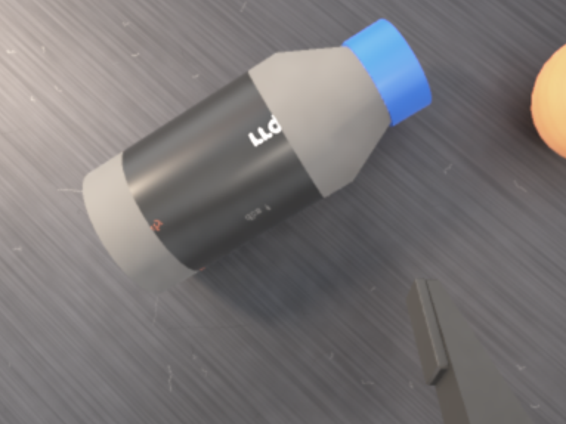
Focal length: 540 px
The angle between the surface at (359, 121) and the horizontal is 44°.
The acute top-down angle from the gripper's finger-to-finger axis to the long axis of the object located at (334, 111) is 30°.
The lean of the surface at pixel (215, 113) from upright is 56°.
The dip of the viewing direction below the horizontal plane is 83°.
